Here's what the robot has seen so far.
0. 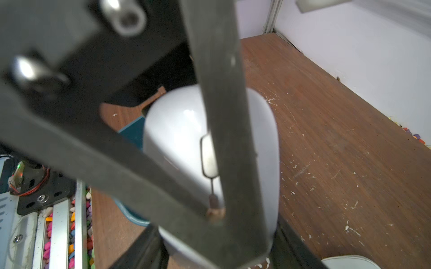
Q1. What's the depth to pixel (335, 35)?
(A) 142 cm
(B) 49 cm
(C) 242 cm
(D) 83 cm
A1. (B) 49 cm

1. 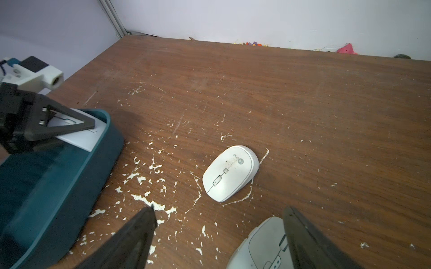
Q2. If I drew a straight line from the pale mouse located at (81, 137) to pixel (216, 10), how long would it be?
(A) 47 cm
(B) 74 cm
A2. (A) 47 cm

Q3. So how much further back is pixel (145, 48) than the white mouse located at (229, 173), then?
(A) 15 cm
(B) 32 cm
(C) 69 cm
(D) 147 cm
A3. (B) 32 cm

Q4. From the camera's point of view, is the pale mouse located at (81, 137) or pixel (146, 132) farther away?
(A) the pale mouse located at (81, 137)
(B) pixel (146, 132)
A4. (B) pixel (146, 132)

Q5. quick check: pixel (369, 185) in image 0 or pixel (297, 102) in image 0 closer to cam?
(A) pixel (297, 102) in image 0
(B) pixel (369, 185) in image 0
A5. (B) pixel (369, 185) in image 0

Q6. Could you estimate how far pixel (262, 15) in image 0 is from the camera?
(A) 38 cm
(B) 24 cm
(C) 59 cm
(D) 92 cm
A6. (C) 59 cm

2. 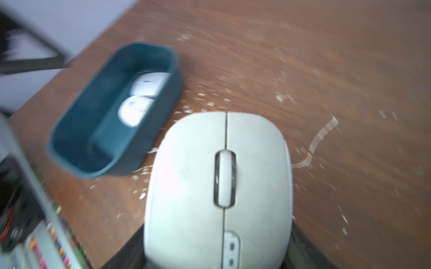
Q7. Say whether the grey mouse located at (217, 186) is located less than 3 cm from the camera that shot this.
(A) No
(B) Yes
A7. (A) No

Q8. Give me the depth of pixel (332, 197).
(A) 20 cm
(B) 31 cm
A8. (A) 20 cm

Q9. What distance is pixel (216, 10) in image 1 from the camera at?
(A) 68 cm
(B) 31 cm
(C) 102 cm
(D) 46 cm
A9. (D) 46 cm

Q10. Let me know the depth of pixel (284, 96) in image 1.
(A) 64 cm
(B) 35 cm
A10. (B) 35 cm

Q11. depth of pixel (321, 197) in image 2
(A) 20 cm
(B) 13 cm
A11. (A) 20 cm

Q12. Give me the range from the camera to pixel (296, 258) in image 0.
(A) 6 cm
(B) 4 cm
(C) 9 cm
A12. (A) 6 cm

